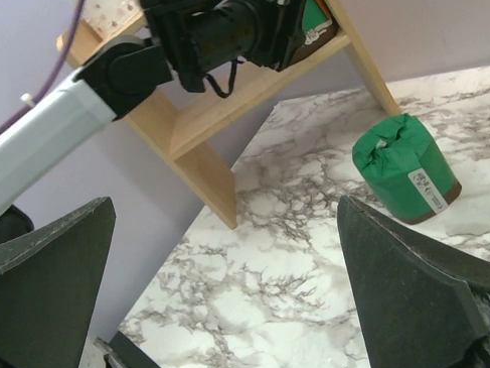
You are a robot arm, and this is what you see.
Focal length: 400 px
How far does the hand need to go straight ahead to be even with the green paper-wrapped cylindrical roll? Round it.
0.24 m
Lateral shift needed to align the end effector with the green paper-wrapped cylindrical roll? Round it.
0.21 m to the right
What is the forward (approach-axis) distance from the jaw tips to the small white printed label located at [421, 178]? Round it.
0.22 m
